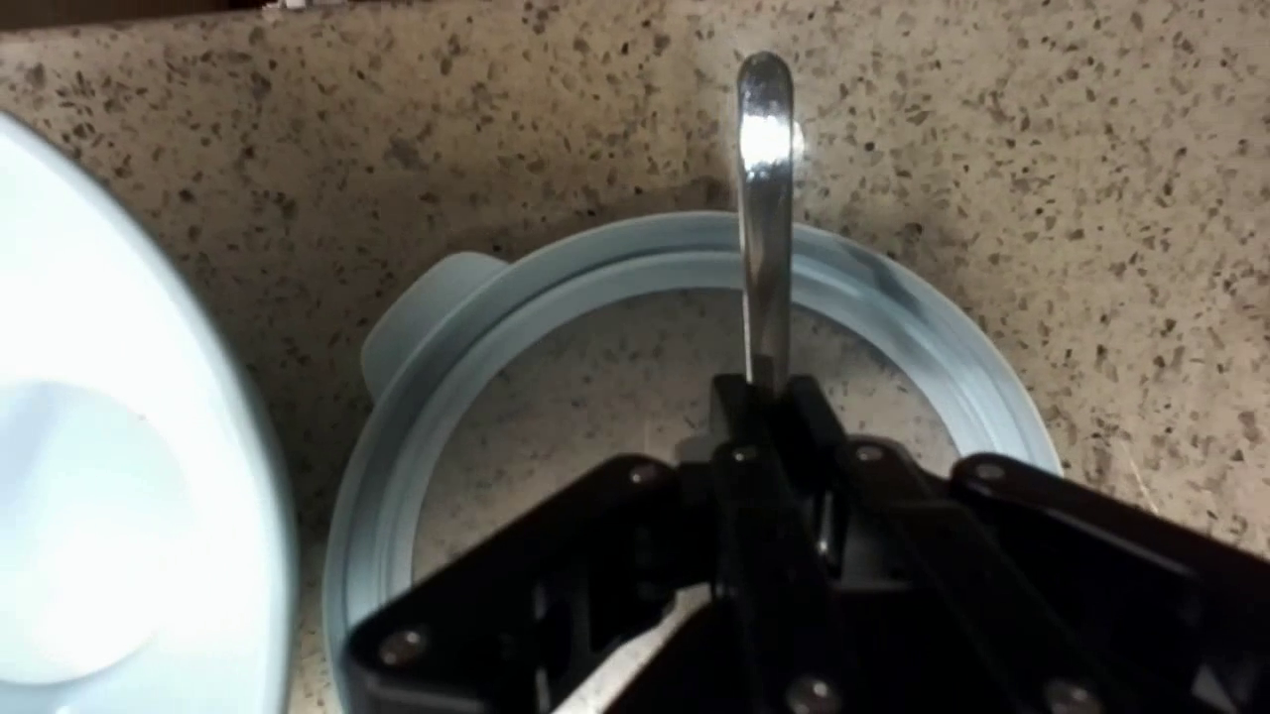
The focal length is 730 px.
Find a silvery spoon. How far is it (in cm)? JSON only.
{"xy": [767, 209], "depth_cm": 15.2}
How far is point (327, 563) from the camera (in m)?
0.175
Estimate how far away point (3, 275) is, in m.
0.159
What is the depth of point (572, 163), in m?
0.195
